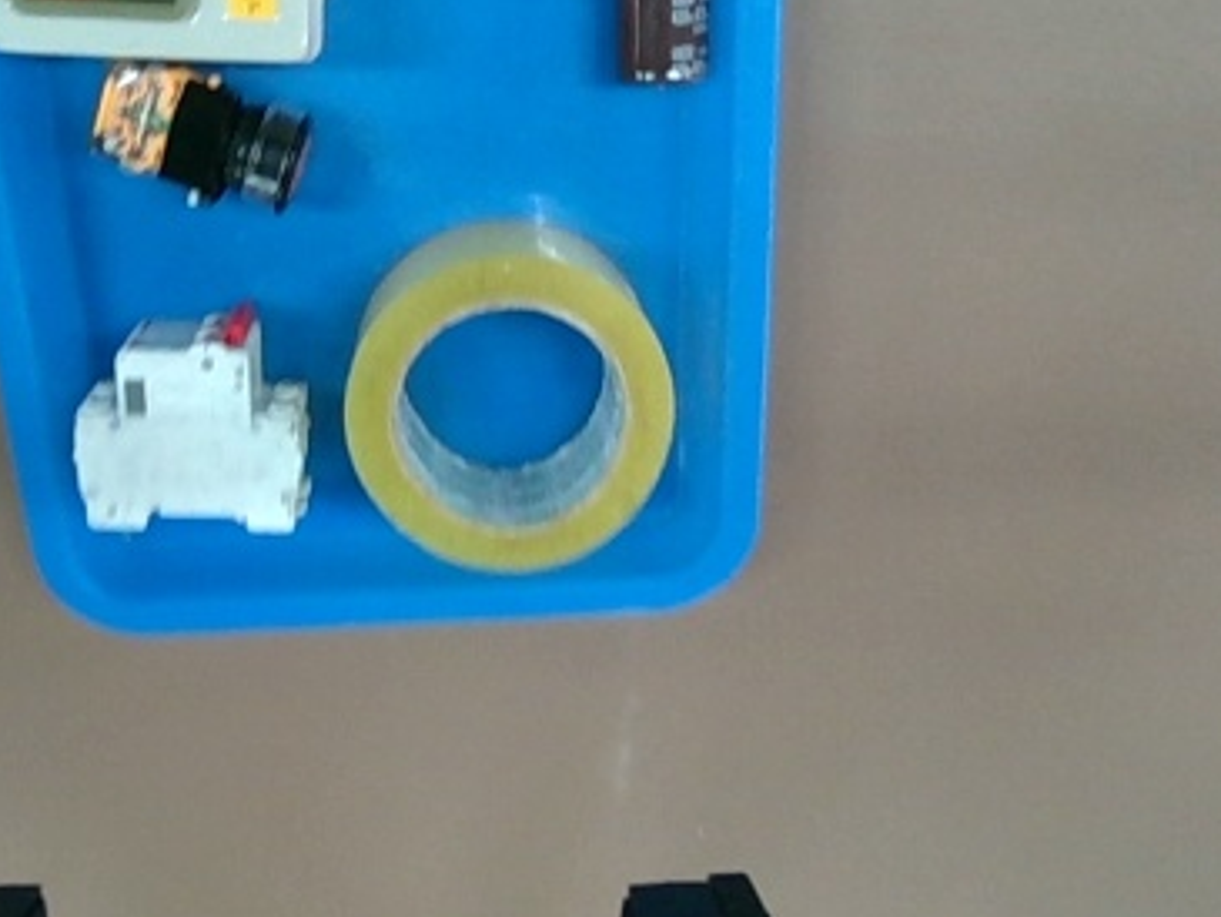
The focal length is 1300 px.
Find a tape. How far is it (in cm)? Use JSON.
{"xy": [510, 520], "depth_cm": 45.3}
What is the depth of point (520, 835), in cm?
56.0
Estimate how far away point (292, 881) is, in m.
0.571
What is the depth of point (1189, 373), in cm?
47.0
